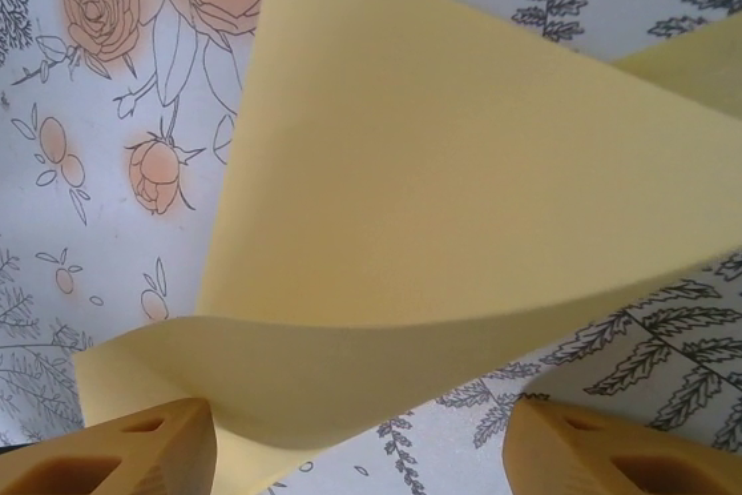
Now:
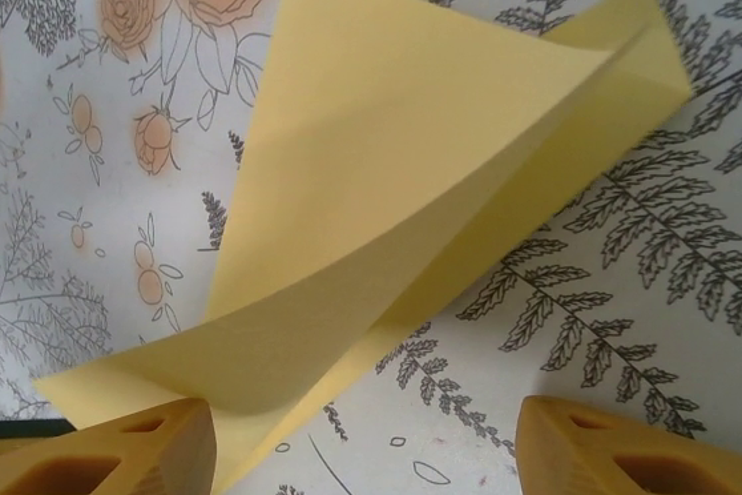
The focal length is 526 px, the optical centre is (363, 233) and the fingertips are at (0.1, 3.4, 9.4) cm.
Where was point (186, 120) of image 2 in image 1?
[198, 151]
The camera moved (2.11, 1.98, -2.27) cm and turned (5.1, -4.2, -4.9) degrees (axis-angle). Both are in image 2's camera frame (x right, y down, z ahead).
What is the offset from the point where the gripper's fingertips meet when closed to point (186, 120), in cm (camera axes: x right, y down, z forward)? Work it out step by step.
Match in image 1: (198, 151)
Lens distortion: small
With the camera's turn undone = (198, 151) rotated by (-5.1, 4.2, 4.9) degrees = (246, 188)
Parallax in y = 188 - 120 = 68 px
Pixels from centre = 188 - 233 = -45 px
Depth = (focal length * move down - pixels from centre * move ahead) / parallax = (526 * 1.98 - (-45) * (-2.27)) / 68 = (1041.48 - 102.15) / 68 = 939.33 / 68 = 13.8 cm
Right of the camera = (x - centre x) * depth / focal length = (186 - 363) * 13.8 / 526 = -4.6 cm
Down from the camera = (y - centre y) * depth / focal length = (120 - 233) * 13.8 / 526 = -3.0 cm
Offset = (right, down, depth) - fingertips = (-4.6, -3.0, 13.8) - (0.1, 3.4, 9.4) = (-4.7, -6.4, 4.4) cm
Would the fingertips close on that exact spot? no
